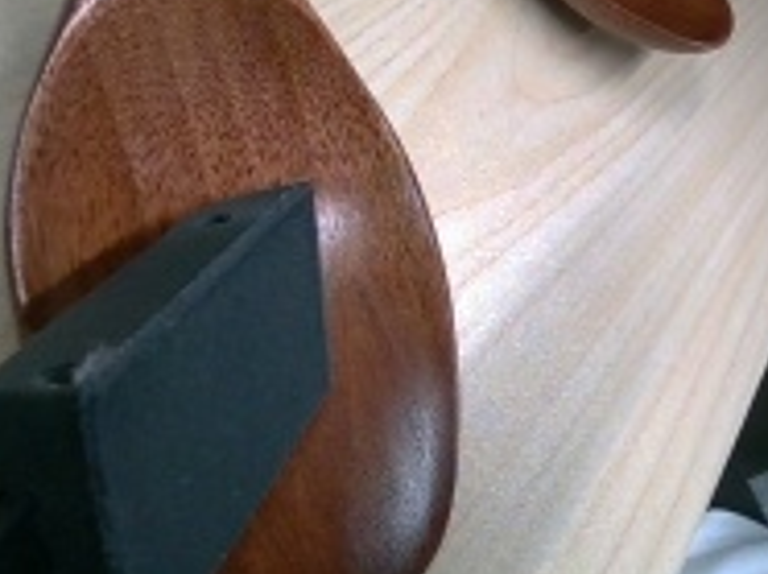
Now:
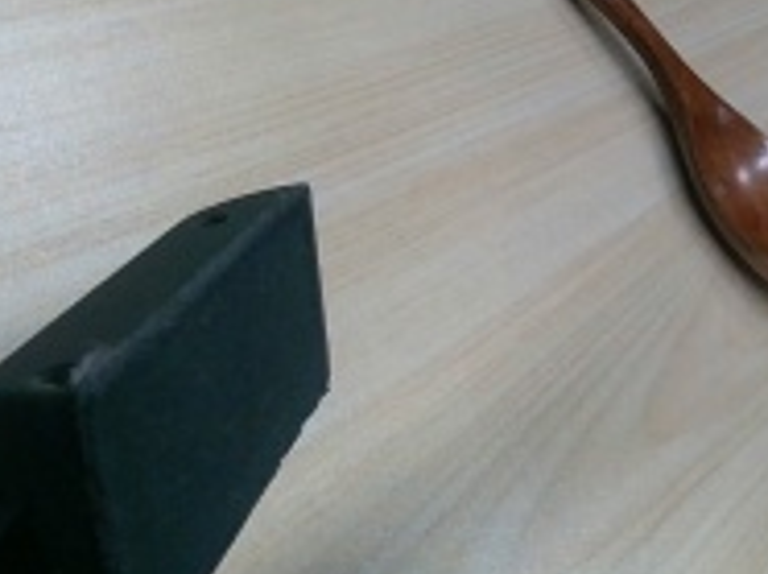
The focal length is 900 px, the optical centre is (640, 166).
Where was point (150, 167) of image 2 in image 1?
out of view
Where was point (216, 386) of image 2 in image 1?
on the gripper
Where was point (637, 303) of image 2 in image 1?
[372, 29]
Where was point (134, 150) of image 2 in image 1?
out of view
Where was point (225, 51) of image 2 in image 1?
out of view
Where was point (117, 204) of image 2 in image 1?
out of view
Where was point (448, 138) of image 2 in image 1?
out of view
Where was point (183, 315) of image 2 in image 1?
on the gripper
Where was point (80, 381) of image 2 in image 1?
on the gripper
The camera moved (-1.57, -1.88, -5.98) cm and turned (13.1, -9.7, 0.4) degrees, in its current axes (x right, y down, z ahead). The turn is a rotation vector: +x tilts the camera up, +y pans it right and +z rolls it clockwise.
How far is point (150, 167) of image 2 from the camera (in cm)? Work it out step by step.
Match in image 1: out of view, so can't triangulate
Depth ≈ 14.3 cm
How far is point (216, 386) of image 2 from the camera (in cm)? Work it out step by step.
Match in image 1: it moves with the camera, so can't triangulate
Depth ≈ 7.5 cm
